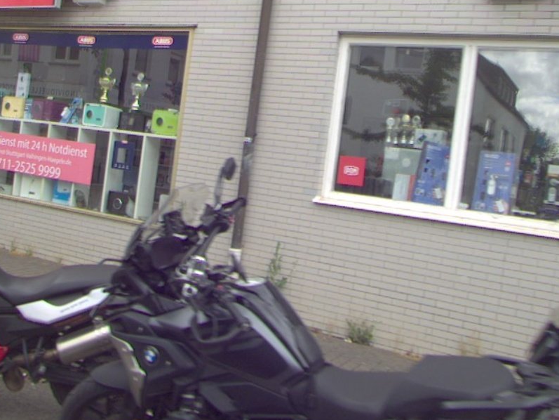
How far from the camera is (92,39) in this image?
7.71 m

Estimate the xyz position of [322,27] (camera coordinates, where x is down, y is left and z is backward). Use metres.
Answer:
(-1.63, -0.39, -6.36)

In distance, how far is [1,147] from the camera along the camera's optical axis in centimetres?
840

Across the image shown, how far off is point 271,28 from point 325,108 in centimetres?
96

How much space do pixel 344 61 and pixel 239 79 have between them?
1.07m

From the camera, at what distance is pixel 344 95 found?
21.0ft

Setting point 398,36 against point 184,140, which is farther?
point 184,140

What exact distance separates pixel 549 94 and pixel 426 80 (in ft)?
5.26

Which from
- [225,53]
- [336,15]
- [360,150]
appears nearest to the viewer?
[336,15]

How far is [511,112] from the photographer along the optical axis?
28.9 feet

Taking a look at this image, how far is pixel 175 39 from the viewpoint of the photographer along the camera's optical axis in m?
7.16

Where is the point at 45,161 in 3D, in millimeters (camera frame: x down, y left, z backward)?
(-552, 2761, -8033)

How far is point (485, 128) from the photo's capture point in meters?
9.02

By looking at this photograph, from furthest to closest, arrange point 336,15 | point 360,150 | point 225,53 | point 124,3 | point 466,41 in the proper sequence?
point 360,150 > point 124,3 > point 225,53 > point 336,15 > point 466,41

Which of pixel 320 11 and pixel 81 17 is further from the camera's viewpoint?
pixel 81 17

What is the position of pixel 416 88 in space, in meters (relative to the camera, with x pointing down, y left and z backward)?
(-1.64, -1.91, -9.72)

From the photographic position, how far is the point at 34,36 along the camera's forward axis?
815 cm

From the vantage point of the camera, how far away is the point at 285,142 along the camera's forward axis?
6553 millimetres

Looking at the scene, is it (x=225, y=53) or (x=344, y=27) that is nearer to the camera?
(x=344, y=27)

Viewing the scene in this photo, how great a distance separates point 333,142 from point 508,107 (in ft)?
12.1

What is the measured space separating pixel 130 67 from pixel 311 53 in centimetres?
641

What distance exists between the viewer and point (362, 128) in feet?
33.1

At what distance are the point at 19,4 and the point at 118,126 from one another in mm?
1825
